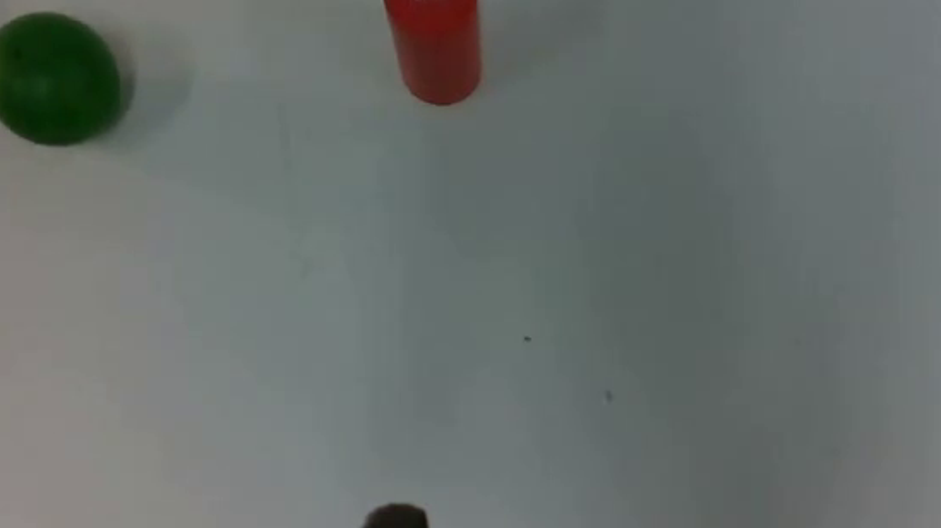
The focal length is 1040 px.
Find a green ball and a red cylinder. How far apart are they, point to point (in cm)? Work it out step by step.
Green ball: at (52, 79), depth ≈ 34.4 cm
Red cylinder: at (432, 2), depth ≈ 32.1 cm
Gap in the image plane ≈ 12.6 cm
Depth gap = 34.4 - 32.1 = 2.3 cm
Total distance = √(gap in the image plane² + depth gap²) = √(12.6² + 2.3²) = 12.8 cm
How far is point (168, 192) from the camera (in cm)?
37.5
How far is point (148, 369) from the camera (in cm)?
36.1
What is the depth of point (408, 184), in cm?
37.2
